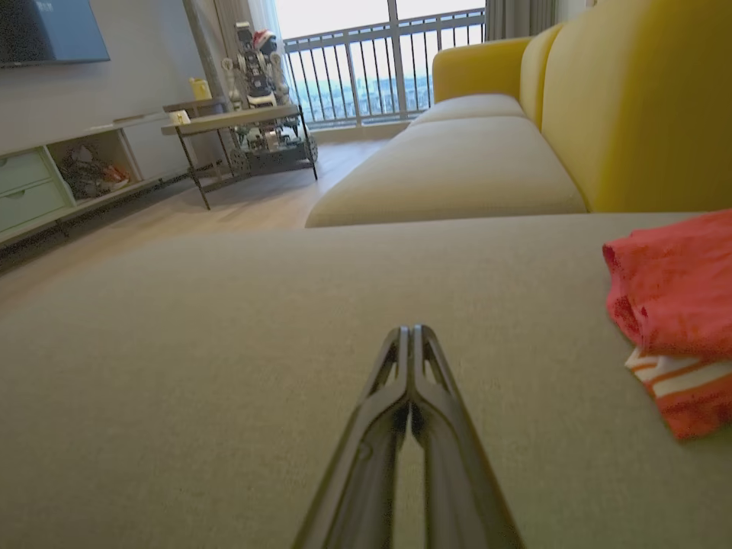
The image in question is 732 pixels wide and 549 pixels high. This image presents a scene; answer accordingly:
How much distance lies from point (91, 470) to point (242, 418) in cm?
10.2

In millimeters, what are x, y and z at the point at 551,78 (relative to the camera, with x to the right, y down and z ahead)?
(629, -668, 1258)

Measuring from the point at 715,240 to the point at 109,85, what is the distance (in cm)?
343.9

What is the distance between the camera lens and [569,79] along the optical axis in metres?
0.95

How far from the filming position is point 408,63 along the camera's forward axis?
3.73m

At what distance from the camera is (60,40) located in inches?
95.78

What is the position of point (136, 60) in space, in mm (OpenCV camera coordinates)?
(-1647, -1536, 2943)

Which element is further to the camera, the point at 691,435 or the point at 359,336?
the point at 359,336

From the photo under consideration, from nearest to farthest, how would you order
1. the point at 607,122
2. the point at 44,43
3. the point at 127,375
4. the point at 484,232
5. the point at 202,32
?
the point at 127,375 < the point at 484,232 < the point at 607,122 < the point at 44,43 < the point at 202,32

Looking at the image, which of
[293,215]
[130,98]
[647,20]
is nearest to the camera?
[647,20]

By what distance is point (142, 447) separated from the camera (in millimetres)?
251

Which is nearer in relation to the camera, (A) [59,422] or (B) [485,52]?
(A) [59,422]

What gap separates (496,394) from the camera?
0.725ft

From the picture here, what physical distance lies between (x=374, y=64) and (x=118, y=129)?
241.3cm

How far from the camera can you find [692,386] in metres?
0.18

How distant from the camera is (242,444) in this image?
0.769 ft

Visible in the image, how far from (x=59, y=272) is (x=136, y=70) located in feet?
6.13

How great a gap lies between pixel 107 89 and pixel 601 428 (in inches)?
135.12

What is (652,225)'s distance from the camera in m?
0.38

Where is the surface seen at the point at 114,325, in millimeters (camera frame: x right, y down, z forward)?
(-244, 51, 385)

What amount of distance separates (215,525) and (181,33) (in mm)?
4004

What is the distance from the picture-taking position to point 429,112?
2.12 metres

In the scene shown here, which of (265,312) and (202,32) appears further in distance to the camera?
(202,32)
